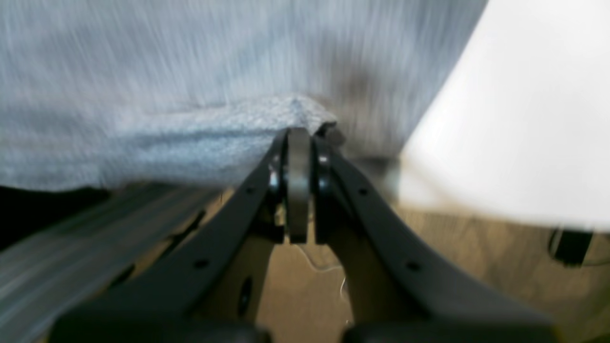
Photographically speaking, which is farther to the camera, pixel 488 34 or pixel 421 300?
pixel 488 34

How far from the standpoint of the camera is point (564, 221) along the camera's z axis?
15.5 centimetres

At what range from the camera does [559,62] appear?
13.0 cm

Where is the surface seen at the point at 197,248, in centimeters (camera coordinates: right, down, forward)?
(-2.5, 1.8, 6.1)

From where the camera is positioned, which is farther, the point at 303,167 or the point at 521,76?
the point at 521,76

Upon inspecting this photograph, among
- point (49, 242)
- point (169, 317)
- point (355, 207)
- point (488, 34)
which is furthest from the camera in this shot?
point (49, 242)

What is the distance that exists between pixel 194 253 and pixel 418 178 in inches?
5.67

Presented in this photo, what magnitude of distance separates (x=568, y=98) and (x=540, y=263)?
116.6 centimetres

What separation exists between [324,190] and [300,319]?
1.326m

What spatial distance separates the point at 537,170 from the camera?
14.9 centimetres

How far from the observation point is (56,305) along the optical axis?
0.741ft

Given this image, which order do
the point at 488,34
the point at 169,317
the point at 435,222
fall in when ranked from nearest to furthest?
the point at 169,317
the point at 488,34
the point at 435,222

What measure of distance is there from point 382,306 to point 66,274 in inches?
11.83

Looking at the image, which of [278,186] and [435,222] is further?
[435,222]

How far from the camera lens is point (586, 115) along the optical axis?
0.443ft

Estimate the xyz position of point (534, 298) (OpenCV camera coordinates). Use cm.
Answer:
(89.3, 49.7, 100.6)

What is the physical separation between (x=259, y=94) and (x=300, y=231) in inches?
3.08

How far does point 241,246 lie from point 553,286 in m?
1.389

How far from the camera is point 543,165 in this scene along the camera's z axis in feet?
0.484

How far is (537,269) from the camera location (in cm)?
96.7

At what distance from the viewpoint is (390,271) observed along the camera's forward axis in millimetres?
56

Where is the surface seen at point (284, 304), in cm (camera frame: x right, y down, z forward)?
(-10.1, 61.7, 121.3)

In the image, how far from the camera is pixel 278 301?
3.985 feet
